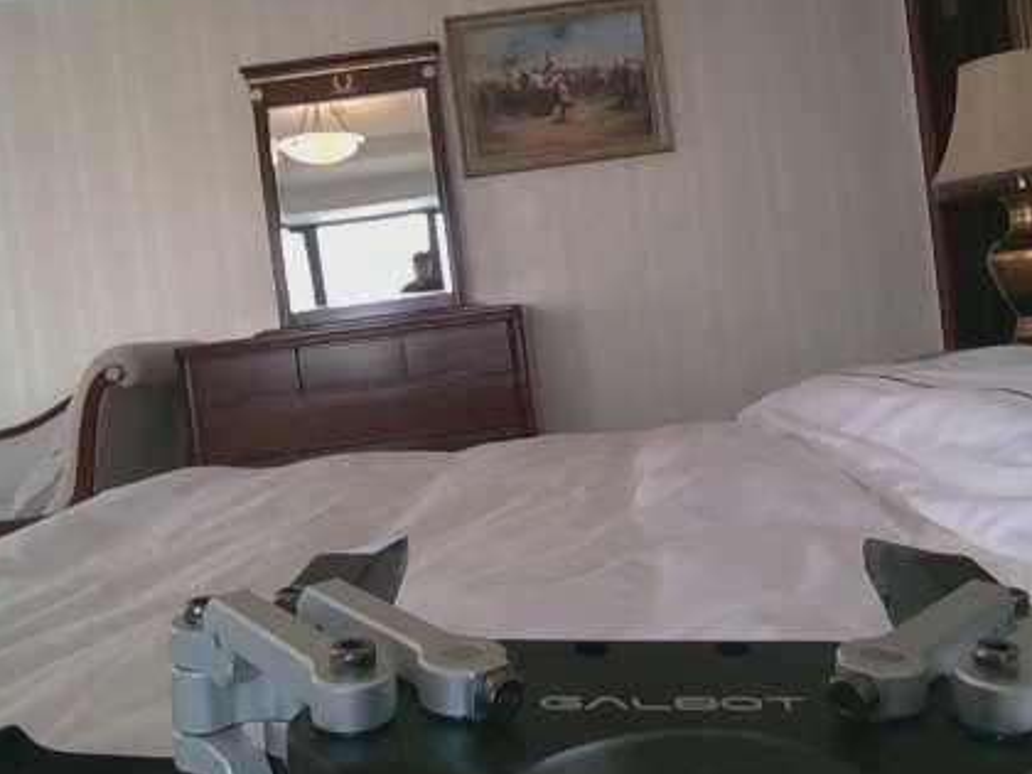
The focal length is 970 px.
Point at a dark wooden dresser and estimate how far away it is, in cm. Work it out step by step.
Position in the image: (421, 379)
Edges: (189, 412), (528, 368)
Size in pixels = sqrt((528 - 189)^2 + (412 - 368)^2) = 342 px
Real size: about 109.5 cm
Distance = focal length * real size / size in pixels = 970 * 109.5 / 342 = 310.6 cm
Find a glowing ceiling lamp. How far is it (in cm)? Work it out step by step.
Position in the image: (323, 143)
Edges: (291, 157), (343, 120)
Size in pixels = sqrt((343 - 291)^2 + (157 - 120)^2) = 64 px
Real size: about 22.9 cm
Distance = focal length * real size / size in pixels = 970 * 22.9 / 64 = 347.1 cm
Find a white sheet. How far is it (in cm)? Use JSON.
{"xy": [706, 527], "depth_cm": 85.1}
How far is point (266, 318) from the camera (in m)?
3.497
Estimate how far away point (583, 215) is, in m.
3.511
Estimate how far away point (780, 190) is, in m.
3.518
